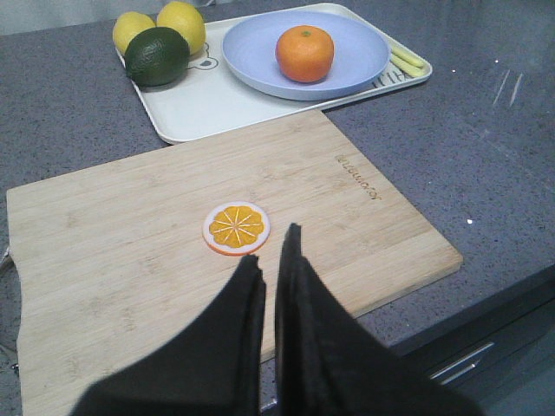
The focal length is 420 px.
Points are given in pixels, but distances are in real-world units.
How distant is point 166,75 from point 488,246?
0.398 m

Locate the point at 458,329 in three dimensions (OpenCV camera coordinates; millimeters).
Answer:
(150, 117, 357)

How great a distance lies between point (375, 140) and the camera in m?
0.473

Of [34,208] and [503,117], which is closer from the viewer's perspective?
[34,208]

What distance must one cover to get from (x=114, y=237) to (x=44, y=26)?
1.544 ft

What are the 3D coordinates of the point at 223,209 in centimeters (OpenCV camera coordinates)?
(-4.8, 1.8, 37.5)

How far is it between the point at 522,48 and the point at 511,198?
0.344m

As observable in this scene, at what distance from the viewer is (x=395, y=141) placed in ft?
1.546

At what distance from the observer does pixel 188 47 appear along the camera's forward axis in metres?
0.538

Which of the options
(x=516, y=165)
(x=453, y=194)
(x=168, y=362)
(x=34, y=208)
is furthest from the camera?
(x=516, y=165)

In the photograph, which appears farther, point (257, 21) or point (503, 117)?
point (257, 21)

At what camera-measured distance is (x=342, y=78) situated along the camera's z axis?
22.32 inches

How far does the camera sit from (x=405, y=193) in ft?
1.356

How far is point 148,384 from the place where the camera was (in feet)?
0.197

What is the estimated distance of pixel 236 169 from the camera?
0.417 meters

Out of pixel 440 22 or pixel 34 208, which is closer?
pixel 34 208

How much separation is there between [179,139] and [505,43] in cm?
51.2

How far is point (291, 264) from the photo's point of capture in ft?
0.360

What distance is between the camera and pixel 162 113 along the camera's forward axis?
502 millimetres

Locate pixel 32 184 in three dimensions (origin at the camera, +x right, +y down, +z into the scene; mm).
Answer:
(-225, -4, 393)

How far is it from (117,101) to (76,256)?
24.4 cm

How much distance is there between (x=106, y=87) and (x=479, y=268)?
0.469 meters

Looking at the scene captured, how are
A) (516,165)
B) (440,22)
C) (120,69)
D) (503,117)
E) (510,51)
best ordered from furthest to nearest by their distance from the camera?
(440,22), (510,51), (120,69), (503,117), (516,165)
